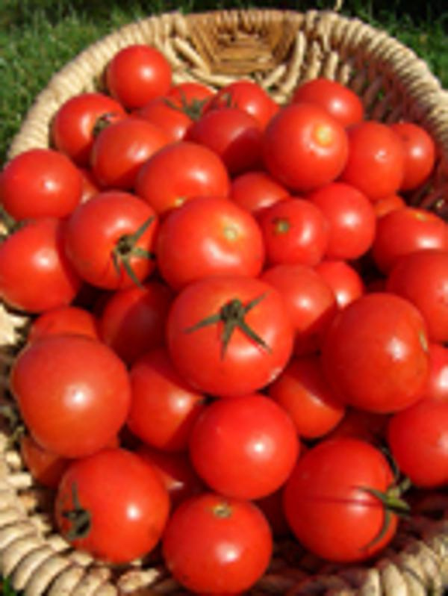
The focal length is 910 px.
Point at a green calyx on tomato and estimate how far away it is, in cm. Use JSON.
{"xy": [232, 322], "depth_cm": 31.3}
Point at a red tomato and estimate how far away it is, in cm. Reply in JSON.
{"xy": [229, 334], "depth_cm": 31.3}
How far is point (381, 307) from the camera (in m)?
0.33
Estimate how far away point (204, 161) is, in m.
0.38
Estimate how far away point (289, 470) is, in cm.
33.2
